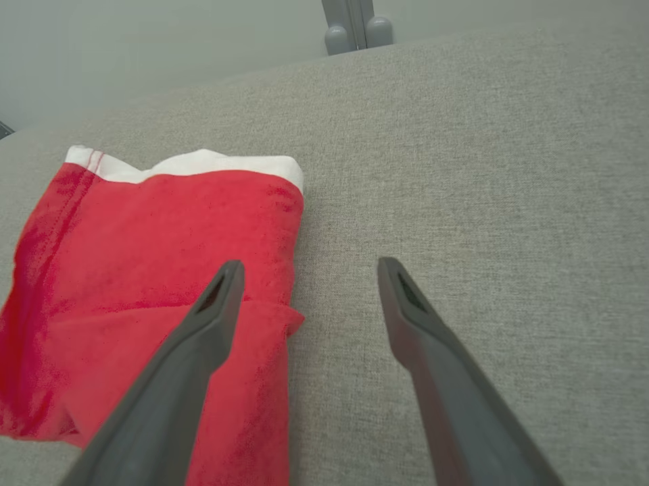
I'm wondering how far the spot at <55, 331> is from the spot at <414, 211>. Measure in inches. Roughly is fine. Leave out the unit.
8
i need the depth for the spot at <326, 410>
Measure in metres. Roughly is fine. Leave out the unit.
0.15
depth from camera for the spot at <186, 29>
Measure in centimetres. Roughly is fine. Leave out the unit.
56
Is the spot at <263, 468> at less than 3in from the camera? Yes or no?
No
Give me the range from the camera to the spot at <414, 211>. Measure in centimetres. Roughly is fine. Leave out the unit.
19
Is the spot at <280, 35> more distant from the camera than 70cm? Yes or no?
No
